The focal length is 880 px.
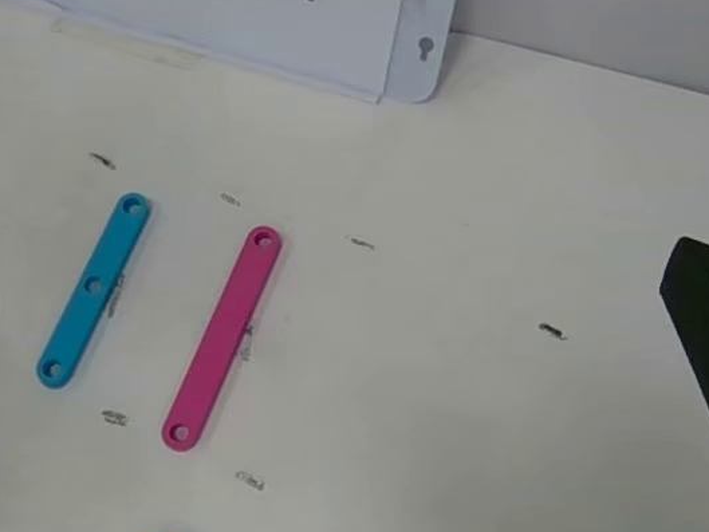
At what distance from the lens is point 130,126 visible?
0.51 m

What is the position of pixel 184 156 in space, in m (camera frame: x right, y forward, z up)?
(-0.099, 0.501, 0.063)

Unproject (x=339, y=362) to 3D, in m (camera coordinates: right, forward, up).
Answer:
(-0.009, 0.441, -0.049)

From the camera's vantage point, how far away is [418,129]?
0.50 m

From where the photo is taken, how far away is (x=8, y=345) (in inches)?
17.71

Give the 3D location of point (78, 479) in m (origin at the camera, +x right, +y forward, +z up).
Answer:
(-0.137, 0.415, -0.105)

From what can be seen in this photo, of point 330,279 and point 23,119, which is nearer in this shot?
point 330,279

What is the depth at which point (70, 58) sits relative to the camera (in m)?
0.54

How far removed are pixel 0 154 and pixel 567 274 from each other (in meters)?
0.33

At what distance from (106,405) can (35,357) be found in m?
0.05

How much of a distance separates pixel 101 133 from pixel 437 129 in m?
0.20

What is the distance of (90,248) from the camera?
18.74 inches

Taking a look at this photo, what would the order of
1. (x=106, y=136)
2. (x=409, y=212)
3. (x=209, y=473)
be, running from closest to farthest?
1. (x=209, y=473)
2. (x=409, y=212)
3. (x=106, y=136)

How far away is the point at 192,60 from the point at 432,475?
288 mm

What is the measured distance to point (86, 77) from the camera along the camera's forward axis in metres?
0.53

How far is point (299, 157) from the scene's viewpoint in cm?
49.8

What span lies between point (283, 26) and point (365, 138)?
0.08m

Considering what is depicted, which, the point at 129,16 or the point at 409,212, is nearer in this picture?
the point at 409,212

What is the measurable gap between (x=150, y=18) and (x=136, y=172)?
0.11 m

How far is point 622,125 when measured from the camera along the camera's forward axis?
500mm

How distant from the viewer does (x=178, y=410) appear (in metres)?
0.42

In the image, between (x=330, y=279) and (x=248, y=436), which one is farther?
(x=330, y=279)

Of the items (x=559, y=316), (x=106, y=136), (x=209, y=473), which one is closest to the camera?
(x=209, y=473)
